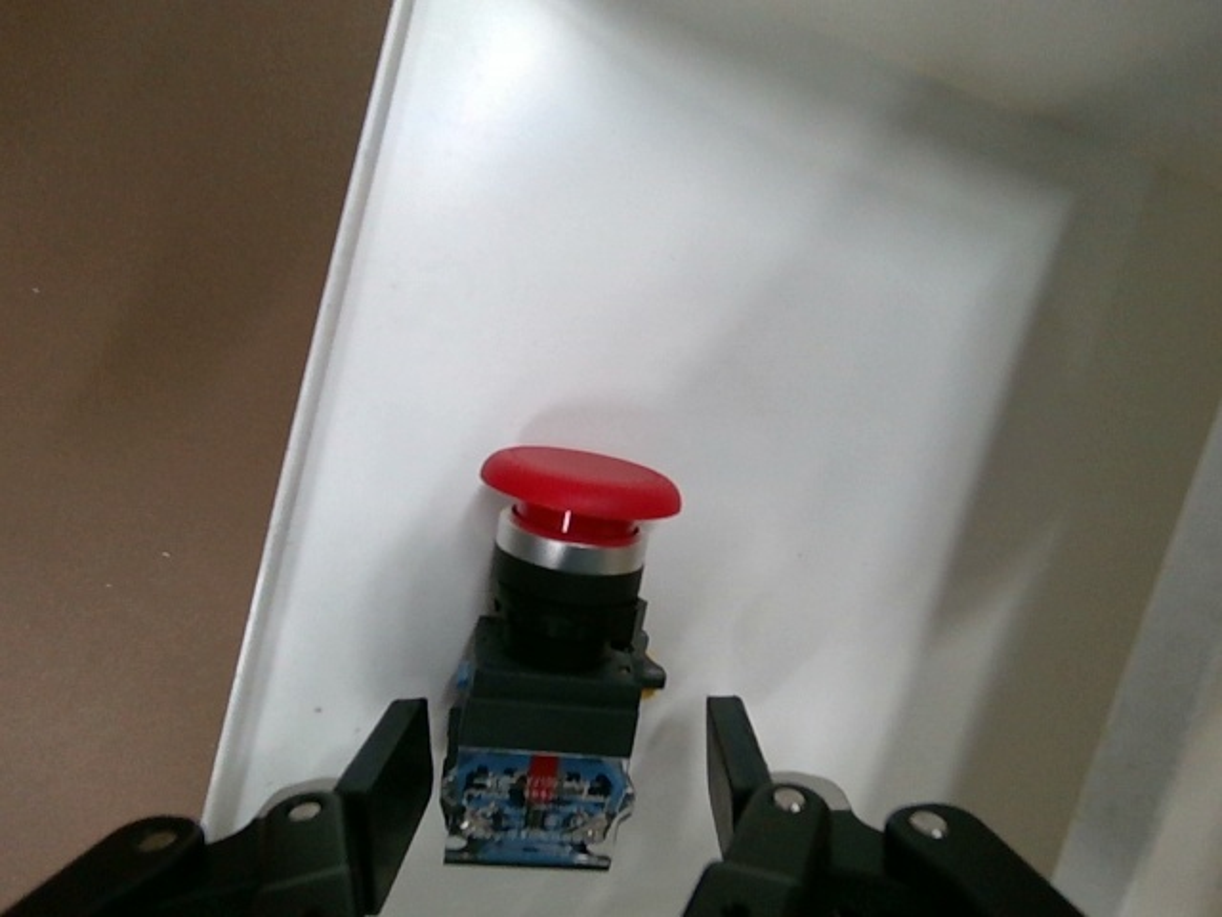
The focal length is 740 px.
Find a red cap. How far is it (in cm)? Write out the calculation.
Pixel: (575, 495)
Edge pixels: (485, 482), (678, 511)
Size in pixels = sqrt((678 - 485)^2 + (511 - 482)^2) = 195 px
Physical size ≈ 3.6 cm
Depth = focal length * physical size / size in pixels = 740 * 3.6 / 195 = 13.7 cm
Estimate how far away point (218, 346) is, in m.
0.285
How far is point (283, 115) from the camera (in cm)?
27.6
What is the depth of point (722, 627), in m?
0.174
